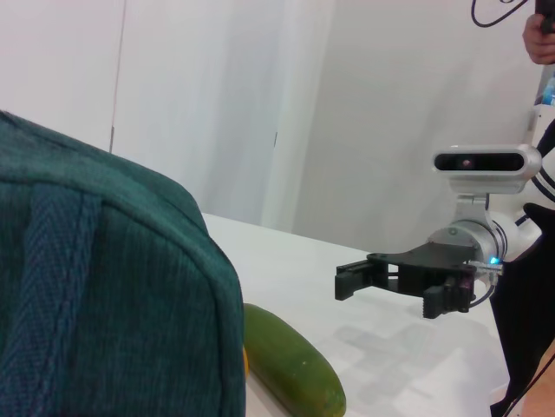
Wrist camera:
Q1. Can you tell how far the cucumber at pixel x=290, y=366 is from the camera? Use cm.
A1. Somewhere near 40 cm.

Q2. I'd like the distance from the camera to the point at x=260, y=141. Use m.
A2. Its depth is about 1.30 m.

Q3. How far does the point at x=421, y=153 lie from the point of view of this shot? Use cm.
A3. Estimated at 159 cm.

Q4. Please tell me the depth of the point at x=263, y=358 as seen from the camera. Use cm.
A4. Roughly 42 cm.

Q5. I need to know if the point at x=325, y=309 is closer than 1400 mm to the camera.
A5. Yes

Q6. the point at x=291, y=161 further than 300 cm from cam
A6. No

